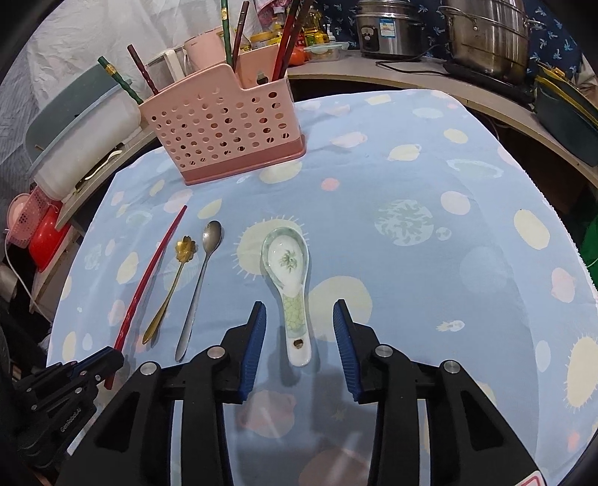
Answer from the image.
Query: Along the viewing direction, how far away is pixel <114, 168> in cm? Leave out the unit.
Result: 40.3
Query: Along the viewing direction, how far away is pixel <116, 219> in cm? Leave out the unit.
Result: 31.5
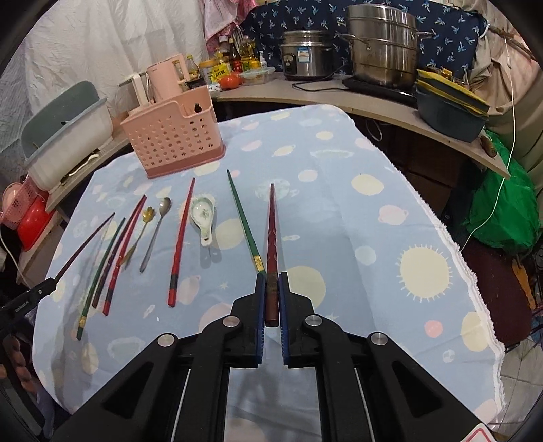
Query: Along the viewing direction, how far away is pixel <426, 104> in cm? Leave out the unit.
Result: 36.7
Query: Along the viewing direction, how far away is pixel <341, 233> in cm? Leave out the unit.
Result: 23.1
